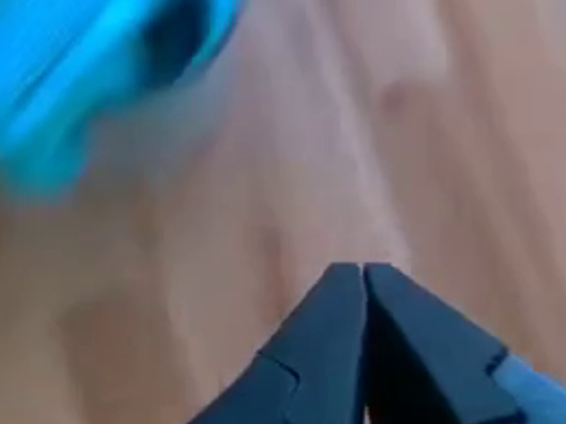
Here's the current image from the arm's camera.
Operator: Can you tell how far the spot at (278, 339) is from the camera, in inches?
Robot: About 3.1 inches.
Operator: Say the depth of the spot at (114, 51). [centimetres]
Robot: I'd say 17.5 centimetres.
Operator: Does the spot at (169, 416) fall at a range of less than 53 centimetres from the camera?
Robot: Yep.
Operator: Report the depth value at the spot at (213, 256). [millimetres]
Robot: Roughly 270 millimetres.
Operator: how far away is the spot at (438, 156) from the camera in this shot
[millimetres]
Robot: Looks like 277 millimetres.
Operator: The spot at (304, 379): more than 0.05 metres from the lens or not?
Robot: Yep.
